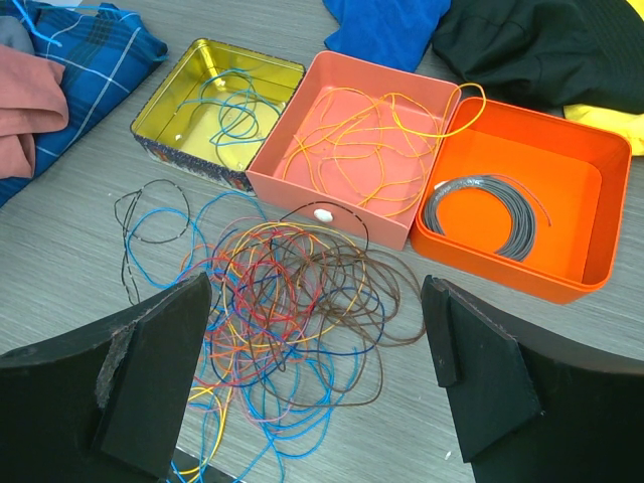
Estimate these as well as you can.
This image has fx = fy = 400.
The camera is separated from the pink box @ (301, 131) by 51cm.
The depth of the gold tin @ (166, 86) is 50cm.
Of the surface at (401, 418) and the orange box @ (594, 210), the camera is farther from the orange box @ (594, 210).
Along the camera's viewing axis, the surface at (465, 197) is 46cm out.
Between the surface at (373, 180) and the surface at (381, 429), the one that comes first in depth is the surface at (381, 429).
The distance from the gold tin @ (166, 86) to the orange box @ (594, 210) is 53cm.
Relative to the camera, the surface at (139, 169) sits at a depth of 51cm.
